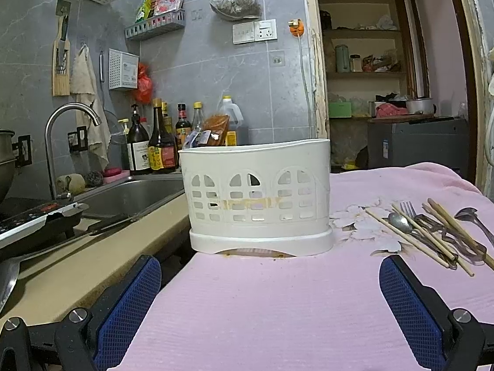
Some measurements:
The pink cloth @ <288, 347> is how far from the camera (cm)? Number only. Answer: 16.5
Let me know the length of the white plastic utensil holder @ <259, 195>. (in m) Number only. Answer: 0.174
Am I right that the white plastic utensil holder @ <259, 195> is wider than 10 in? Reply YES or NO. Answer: NO
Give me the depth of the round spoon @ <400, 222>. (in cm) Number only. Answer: 35.3
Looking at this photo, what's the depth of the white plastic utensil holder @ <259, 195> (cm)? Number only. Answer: 29.8
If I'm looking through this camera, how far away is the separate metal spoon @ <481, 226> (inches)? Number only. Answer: 11.5
